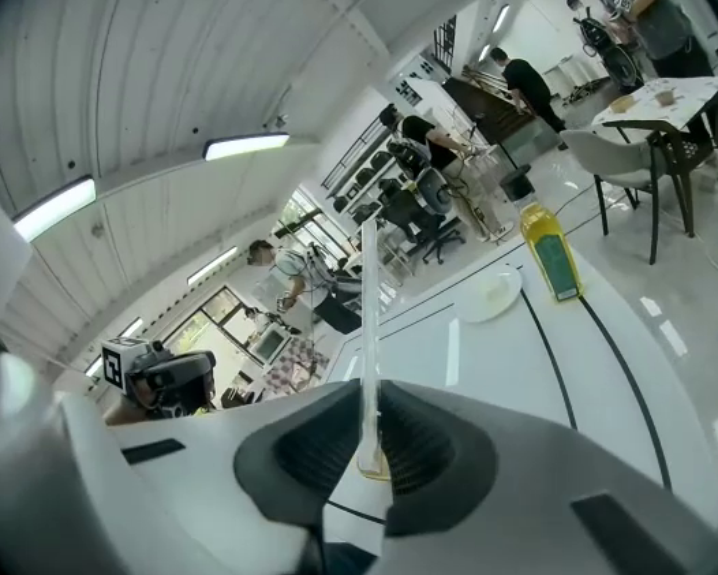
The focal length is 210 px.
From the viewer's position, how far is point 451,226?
3.161 m

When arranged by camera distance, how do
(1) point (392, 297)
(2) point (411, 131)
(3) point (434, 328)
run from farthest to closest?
(1) point (392, 297)
(2) point (411, 131)
(3) point (434, 328)

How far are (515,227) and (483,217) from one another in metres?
0.358

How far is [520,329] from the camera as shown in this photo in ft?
0.952

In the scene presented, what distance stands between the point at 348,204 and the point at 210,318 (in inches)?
171.07

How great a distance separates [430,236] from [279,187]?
3533mm

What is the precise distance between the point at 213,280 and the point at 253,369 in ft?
8.099

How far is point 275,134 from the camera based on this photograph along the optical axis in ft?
6.781

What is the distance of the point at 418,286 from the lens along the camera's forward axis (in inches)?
107.03

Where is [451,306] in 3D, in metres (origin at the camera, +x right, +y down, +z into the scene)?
(0.225, 0.048, 0.479)

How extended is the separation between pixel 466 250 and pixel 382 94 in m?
2.954

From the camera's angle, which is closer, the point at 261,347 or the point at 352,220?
the point at 261,347

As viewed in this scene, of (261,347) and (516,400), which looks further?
(261,347)

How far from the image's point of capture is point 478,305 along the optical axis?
1.294ft

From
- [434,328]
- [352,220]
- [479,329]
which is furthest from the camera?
[352,220]

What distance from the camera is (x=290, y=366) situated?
2.165 m

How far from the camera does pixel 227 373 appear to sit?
4344 millimetres

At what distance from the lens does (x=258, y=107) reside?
6.035ft

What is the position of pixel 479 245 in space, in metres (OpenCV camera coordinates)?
(1.420, -0.493, 2.183)

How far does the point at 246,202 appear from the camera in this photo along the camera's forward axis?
355.1cm

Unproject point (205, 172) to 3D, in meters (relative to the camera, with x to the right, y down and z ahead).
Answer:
(-1.946, -1.412, 2.063)

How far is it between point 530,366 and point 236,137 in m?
2.631

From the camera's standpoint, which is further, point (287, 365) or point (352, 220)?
point (352, 220)
